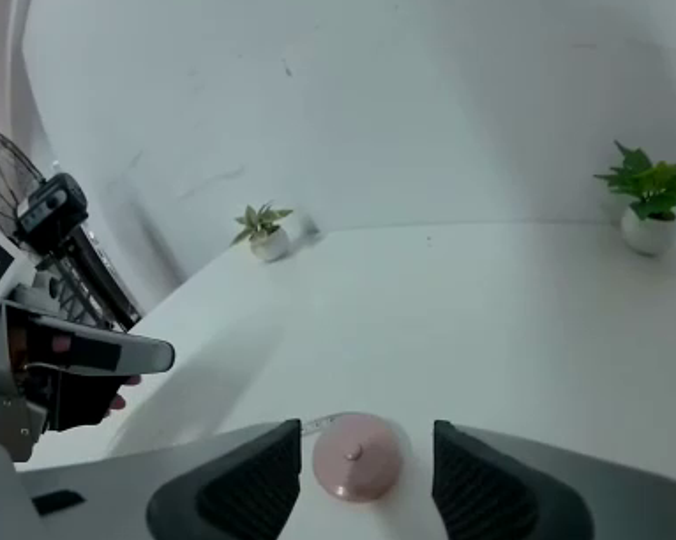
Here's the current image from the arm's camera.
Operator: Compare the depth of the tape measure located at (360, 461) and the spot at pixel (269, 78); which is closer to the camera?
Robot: tape measure located at (360, 461)
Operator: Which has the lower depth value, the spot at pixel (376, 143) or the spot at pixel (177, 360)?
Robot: spot at pixel (177, 360)
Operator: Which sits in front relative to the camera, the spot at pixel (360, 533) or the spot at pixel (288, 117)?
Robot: spot at pixel (360, 533)
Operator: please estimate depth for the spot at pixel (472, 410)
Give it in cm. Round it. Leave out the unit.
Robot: 14
